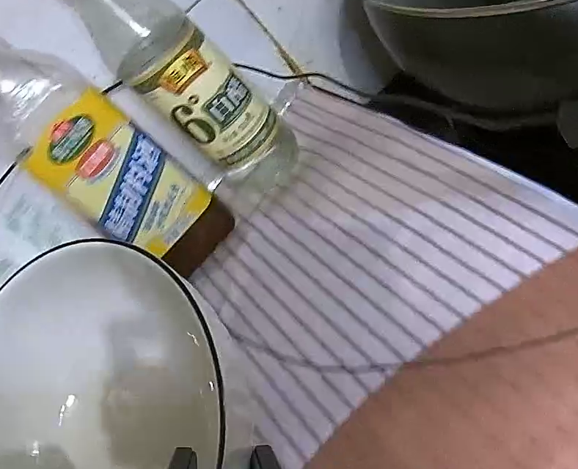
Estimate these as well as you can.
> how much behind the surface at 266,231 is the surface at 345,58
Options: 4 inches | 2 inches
4 inches
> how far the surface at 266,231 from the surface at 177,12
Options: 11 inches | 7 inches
7 inches
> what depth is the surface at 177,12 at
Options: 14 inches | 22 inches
14 inches
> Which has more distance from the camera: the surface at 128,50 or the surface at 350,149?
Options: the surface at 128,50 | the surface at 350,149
the surface at 350,149
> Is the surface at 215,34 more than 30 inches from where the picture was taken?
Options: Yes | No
No
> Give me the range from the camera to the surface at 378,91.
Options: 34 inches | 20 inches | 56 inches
20 inches
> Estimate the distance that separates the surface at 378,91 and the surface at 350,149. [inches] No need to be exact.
6 inches
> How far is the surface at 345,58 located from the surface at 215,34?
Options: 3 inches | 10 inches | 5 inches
5 inches
